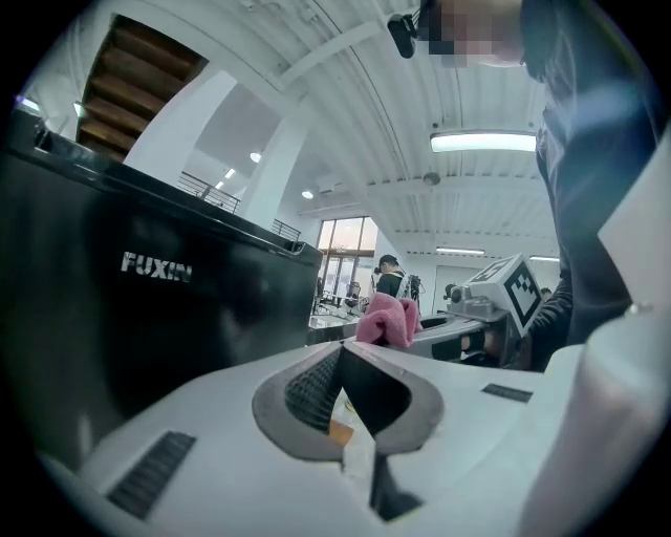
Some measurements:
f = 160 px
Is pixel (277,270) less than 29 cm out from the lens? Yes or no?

Yes.

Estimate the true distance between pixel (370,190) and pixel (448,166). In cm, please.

Looks like 124.7 cm.

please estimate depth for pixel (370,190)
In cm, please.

250.5 cm.

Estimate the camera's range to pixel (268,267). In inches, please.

6.9 in.

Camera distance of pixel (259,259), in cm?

Its depth is about 16.3 cm.

